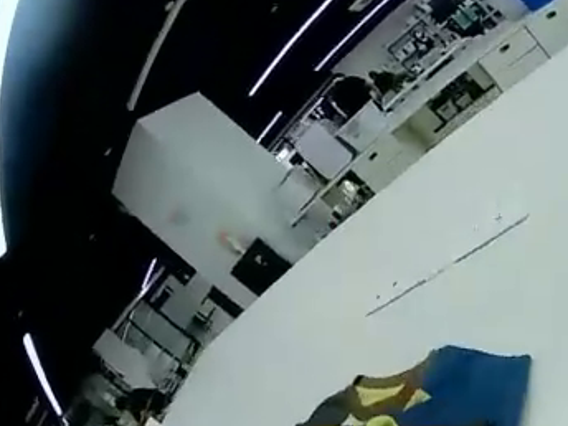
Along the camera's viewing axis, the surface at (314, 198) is 8.7 feet out.
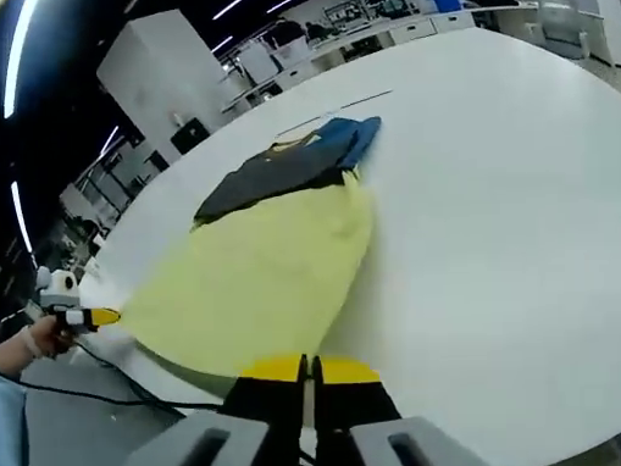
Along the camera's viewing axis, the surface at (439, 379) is 0.4 feet out.
